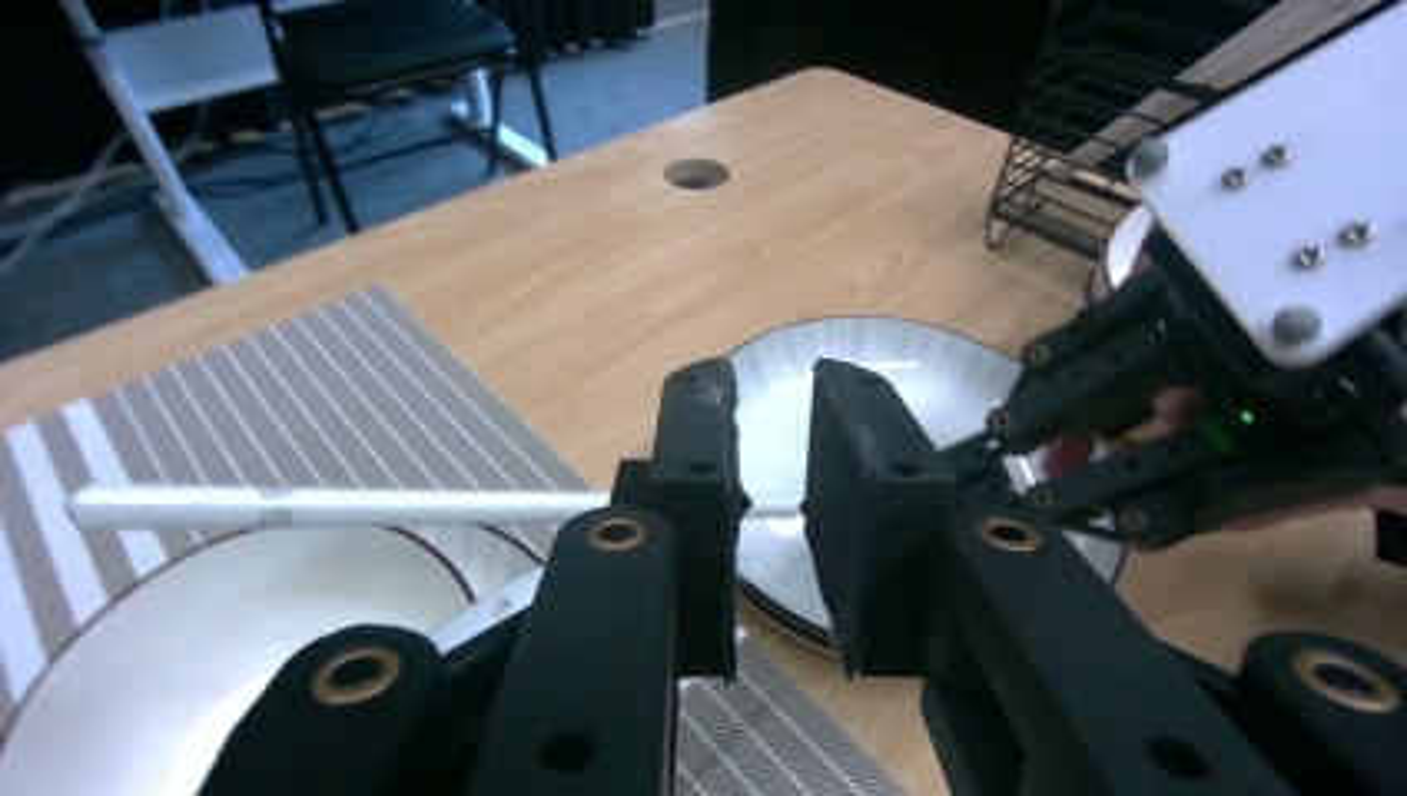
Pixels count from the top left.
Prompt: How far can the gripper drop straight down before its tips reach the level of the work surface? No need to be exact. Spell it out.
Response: seventeen centimetres

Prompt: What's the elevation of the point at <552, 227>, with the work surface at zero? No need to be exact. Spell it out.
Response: zero centimetres

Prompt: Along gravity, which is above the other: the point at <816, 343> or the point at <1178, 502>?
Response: the point at <1178, 502>

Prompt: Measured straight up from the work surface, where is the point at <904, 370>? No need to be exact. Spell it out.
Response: two centimetres

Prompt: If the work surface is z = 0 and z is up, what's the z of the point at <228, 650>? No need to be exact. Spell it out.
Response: five centimetres

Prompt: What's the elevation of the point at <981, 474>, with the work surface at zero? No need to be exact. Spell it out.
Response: ten centimetres

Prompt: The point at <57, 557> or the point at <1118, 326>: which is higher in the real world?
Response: the point at <1118, 326>

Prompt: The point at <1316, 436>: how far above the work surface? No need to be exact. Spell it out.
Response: fourteen centimetres

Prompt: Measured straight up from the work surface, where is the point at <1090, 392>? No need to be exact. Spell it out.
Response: twelve centimetres

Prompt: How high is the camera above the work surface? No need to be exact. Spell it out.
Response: twenty-six centimetres

